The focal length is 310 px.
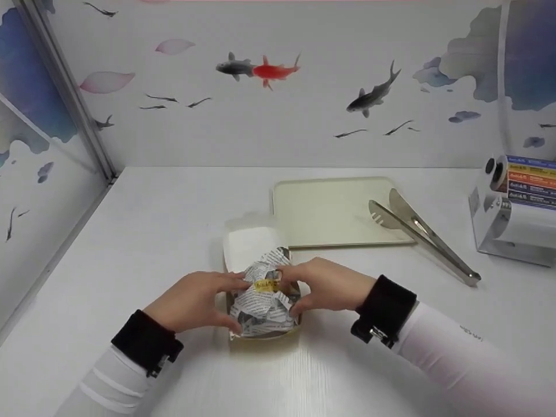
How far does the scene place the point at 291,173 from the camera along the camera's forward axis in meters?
0.85

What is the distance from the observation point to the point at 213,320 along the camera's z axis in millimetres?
448

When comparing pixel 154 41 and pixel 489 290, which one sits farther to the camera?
pixel 154 41

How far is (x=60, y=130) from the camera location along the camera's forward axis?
0.71 metres

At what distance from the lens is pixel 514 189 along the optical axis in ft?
1.97

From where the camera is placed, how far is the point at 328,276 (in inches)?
17.21

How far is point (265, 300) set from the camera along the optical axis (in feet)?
1.56

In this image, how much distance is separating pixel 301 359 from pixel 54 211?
65.0cm

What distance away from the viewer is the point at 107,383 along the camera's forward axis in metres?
0.35

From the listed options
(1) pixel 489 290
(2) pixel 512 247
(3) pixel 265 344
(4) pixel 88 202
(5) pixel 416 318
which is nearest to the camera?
(5) pixel 416 318

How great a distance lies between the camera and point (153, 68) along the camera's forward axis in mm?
703

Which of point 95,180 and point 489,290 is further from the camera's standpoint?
point 95,180

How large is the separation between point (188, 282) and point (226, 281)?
0.06 m

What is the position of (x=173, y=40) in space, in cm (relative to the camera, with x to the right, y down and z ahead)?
(-22.9, -36.9, 65.9)

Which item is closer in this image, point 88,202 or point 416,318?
point 416,318

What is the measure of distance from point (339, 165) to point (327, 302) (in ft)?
1.63

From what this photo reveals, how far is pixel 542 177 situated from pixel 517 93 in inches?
8.94

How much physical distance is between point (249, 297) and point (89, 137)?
64.9 centimetres

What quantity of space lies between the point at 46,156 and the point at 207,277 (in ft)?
1.72

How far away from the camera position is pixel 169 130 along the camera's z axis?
2.670 feet

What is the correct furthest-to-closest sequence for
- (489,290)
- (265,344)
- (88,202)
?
1. (88,202)
2. (489,290)
3. (265,344)

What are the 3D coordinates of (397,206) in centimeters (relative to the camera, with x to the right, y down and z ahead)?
(26.5, -0.5, 70.6)

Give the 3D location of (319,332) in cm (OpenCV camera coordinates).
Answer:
(6.7, 20.5, 51.3)
